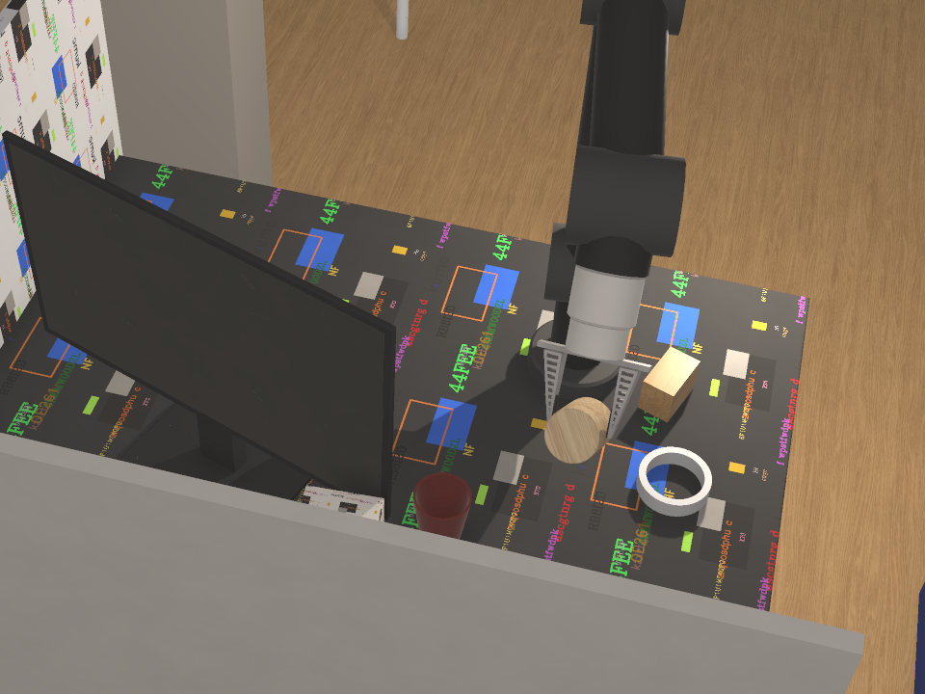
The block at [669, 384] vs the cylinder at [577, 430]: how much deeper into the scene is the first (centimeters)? 49
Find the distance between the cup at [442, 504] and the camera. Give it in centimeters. 193
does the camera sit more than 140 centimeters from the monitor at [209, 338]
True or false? True
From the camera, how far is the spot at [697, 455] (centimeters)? 201
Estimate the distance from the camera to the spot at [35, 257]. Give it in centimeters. 189
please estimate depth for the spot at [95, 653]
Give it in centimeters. 154
